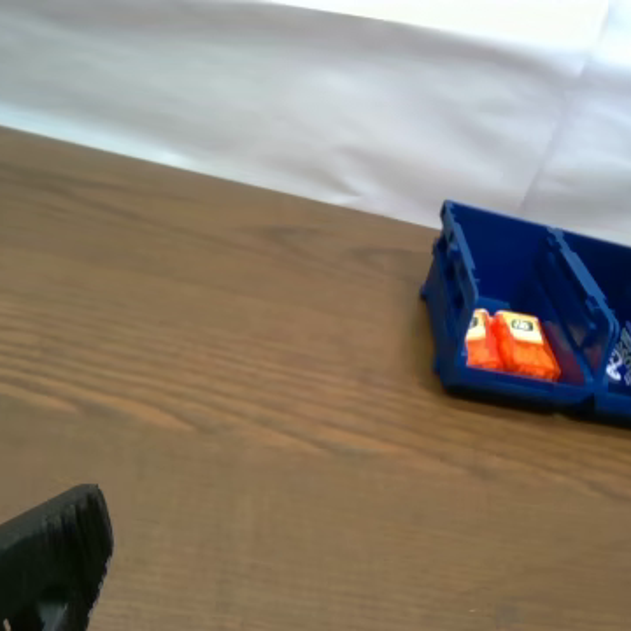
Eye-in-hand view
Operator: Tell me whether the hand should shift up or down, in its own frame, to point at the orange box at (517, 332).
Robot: Down.
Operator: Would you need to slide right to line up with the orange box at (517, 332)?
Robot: Yep.
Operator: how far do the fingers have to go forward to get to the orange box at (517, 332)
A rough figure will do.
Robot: Approximately 30 cm.
